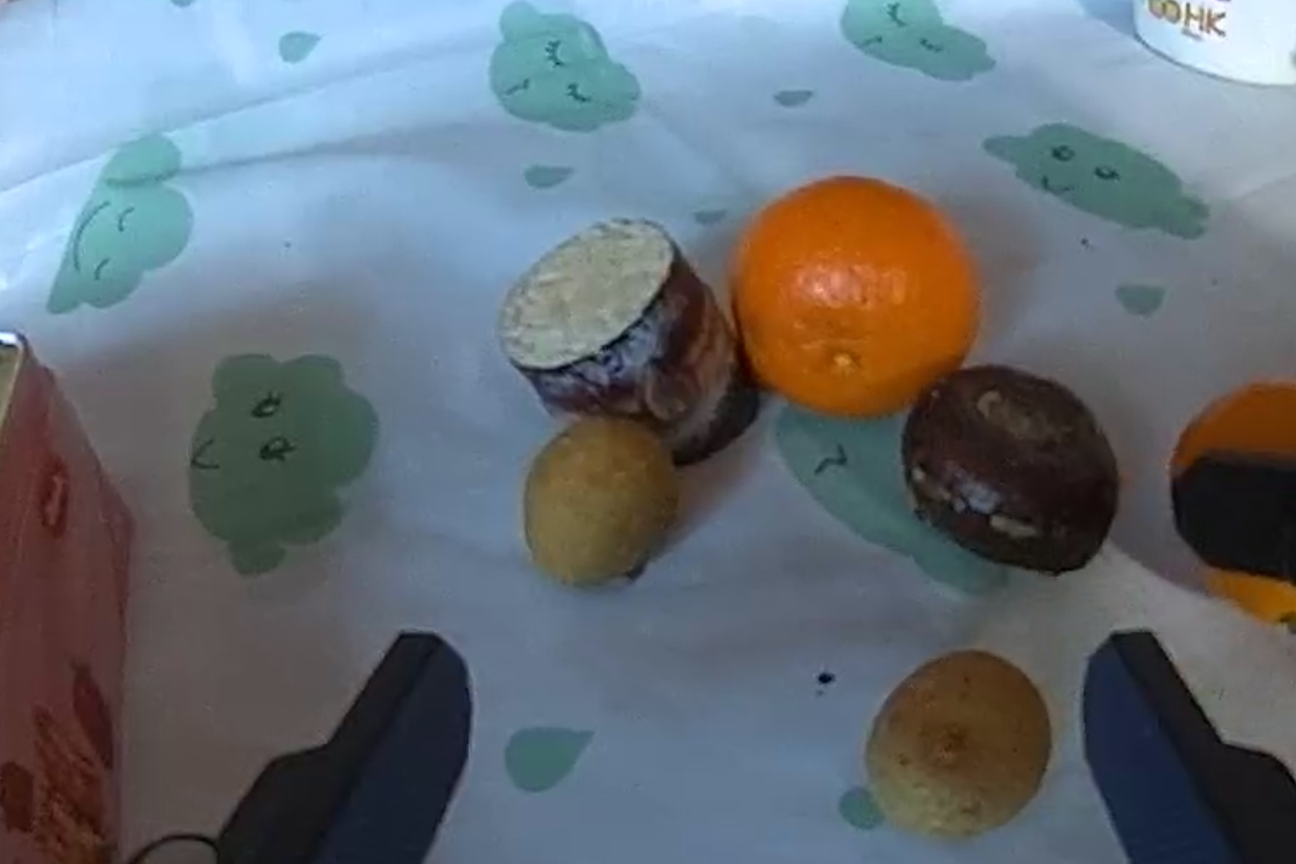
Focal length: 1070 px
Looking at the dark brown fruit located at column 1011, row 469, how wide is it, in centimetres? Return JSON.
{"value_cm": 3.7}
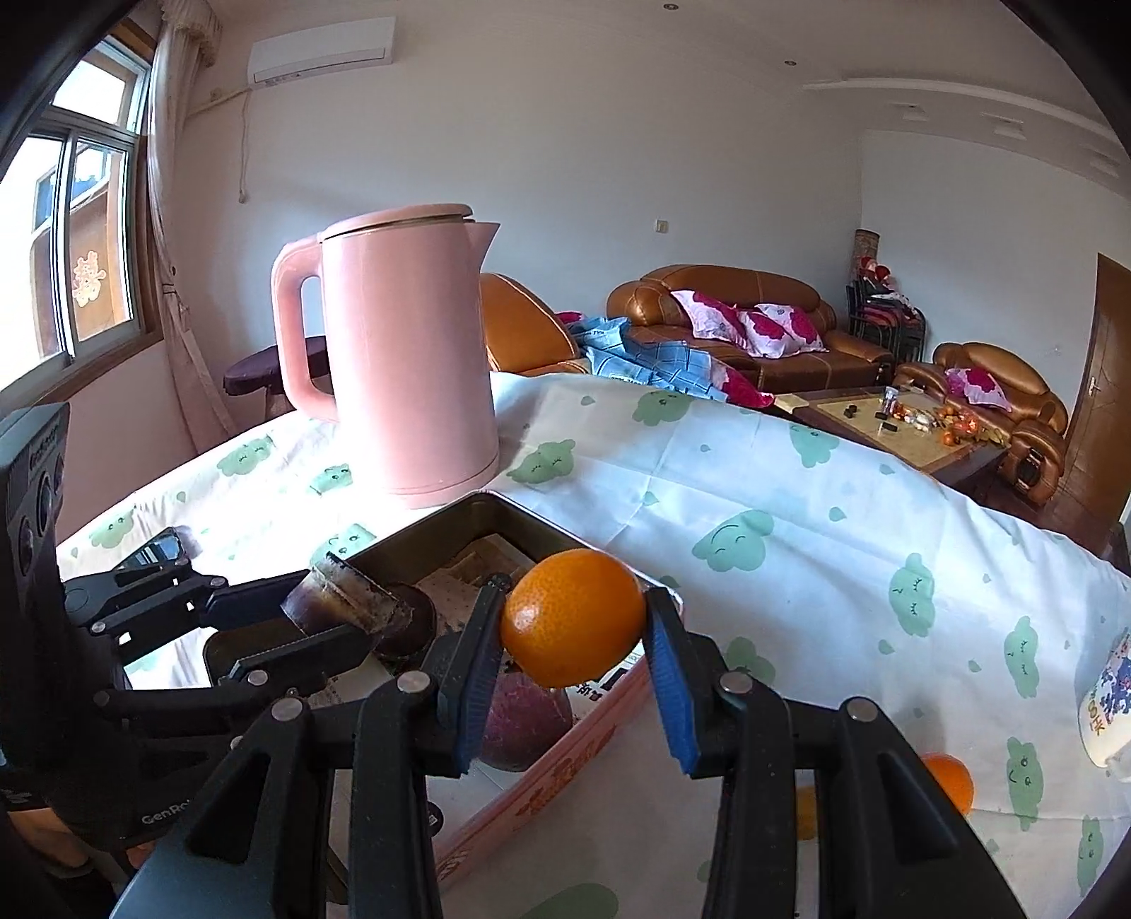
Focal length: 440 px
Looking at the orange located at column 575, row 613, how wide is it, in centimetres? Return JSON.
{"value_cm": 3.7}
